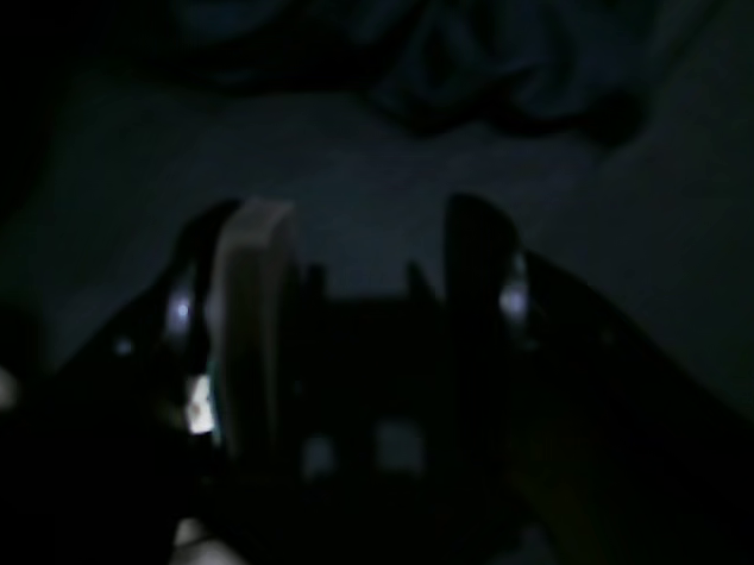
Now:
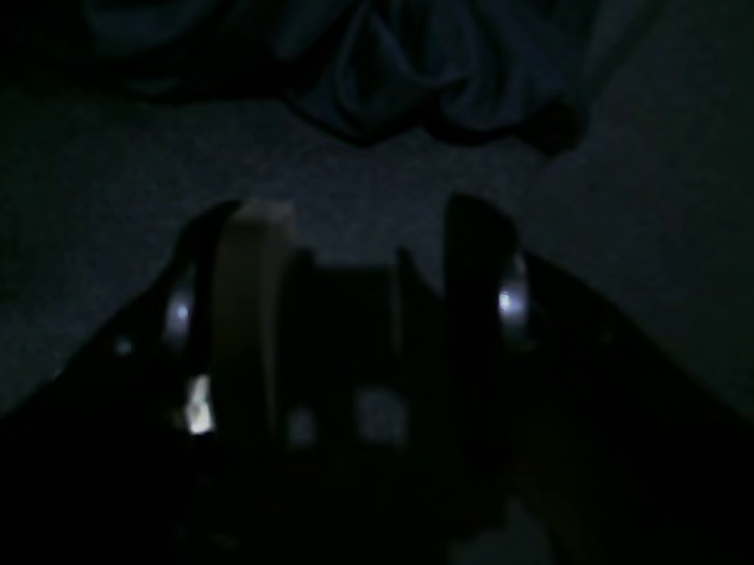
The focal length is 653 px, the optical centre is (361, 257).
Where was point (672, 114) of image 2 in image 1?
[735, 108]
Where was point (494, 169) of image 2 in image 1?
[558, 159]
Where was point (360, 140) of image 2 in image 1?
[427, 129]
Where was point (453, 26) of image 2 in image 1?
[521, 19]
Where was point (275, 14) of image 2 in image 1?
[349, 6]
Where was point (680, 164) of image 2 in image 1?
[744, 157]
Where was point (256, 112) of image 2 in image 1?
[326, 101]
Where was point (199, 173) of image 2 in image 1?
[270, 158]
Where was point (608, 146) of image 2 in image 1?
[671, 138]
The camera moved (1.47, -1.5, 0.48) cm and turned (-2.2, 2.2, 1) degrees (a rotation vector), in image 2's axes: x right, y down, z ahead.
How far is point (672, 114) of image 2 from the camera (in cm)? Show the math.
In image 1: (735, 108)
Lens distortion: small
With the camera's turn undone = (735, 108) rotated by (2.2, -2.2, -1) degrees = (703, 79)
Shift in y = 79 - 114 = -35 px
Pixels from centre = 79 - 257 = -178 px
Depth = (focal length * move down - pixels from centre * move ahead) / shift = (653 * (-1.5) - (-178) * 0.48) / (-35) = (-979.5 - (-85.44)) / (-35) = -894.06 / (-35) = 25.5 cm
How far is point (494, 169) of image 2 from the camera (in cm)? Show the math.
In image 1: (558, 159)
Lens distortion: small
With the camera's turn undone = (558, 159) rotated by (2.2, -2.2, -1) degrees = (530, 131)
Shift in y = 131 - 169 = -38 px
Pixels from centre = 131 - 257 = -126 px
Depth = (focal length * move down - pixels from centre * move ahead) / shift = (653 * (-1.5) - (-126) * 0.48) / (-38) = (-979.5 - (-60.48)) / (-38) = -919.02 / (-38) = 24.2 cm
